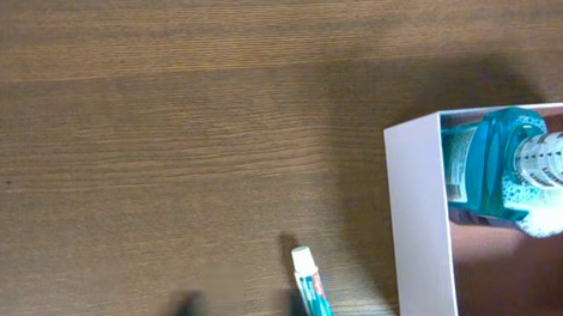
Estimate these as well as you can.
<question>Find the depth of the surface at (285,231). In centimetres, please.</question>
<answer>37.2 cm</answer>
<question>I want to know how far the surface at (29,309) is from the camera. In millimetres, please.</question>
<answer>326 mm</answer>
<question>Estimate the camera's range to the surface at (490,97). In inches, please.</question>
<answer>16.5 in</answer>
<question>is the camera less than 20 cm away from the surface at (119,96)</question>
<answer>no</answer>
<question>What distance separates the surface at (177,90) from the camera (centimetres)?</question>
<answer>36.5 cm</answer>
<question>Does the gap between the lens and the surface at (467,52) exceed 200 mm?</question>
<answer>yes</answer>
